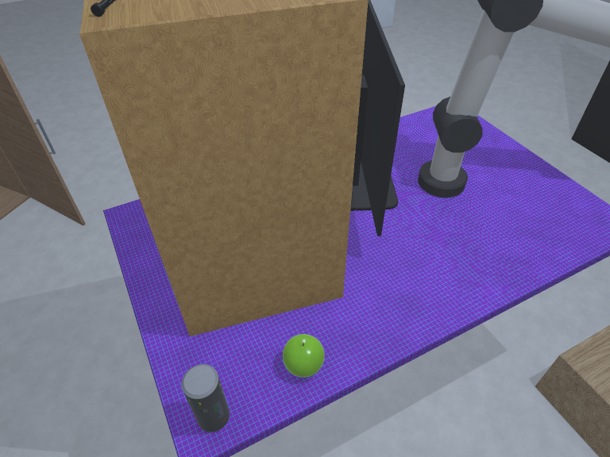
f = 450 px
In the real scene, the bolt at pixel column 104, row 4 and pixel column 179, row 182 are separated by 22.1 centimetres, point to point.
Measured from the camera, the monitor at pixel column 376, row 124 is 87.9 centimetres away.
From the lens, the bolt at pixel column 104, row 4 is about 48.5 centimetres away.
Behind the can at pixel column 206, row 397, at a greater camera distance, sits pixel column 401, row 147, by 63.0 centimetres.
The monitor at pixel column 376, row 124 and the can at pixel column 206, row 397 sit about 57.4 centimetres from each other.
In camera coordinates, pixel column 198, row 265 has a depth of 73.1 centimetres.
